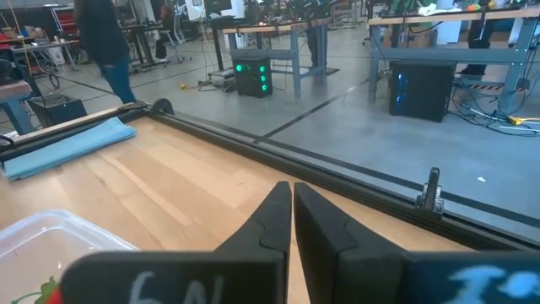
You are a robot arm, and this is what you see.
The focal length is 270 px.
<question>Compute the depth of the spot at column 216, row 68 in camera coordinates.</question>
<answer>4.96 meters.</answer>
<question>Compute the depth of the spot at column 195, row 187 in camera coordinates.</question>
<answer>0.43 meters.</answer>
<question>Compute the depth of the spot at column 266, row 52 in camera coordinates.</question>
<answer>3.89 meters.</answer>
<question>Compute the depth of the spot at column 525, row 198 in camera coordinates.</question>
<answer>1.61 meters.</answer>
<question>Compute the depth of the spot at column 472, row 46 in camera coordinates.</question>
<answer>2.68 meters.</answer>
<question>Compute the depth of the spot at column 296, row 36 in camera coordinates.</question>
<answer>3.73 meters.</answer>
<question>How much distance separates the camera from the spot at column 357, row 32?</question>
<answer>4.17 meters.</answer>
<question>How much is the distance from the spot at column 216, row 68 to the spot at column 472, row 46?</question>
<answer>3.77 meters.</answer>
